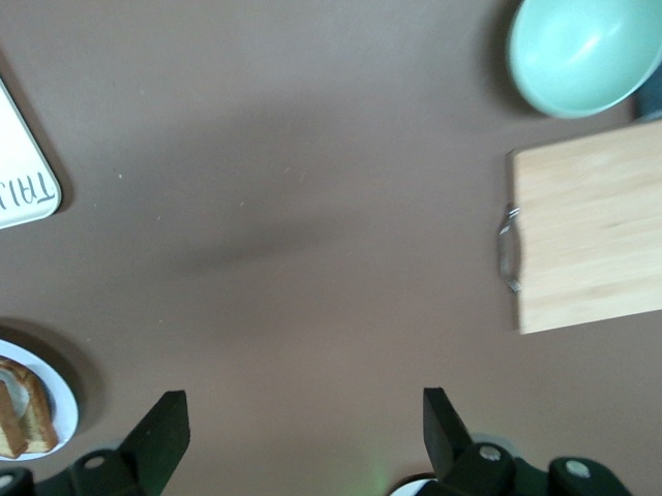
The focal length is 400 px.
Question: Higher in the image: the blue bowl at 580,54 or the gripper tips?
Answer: The blue bowl at 580,54.

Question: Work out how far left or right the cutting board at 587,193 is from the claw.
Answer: Right: 29.3cm.

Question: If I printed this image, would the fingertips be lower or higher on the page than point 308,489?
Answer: Higher.

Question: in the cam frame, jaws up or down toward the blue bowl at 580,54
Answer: Up.

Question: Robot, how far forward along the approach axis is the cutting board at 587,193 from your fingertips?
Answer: 28.4cm.

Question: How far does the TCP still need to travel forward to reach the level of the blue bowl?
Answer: 24.2cm.

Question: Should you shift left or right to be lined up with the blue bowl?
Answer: Right.

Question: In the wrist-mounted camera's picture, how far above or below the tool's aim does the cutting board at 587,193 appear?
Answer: Up: 8.9cm.

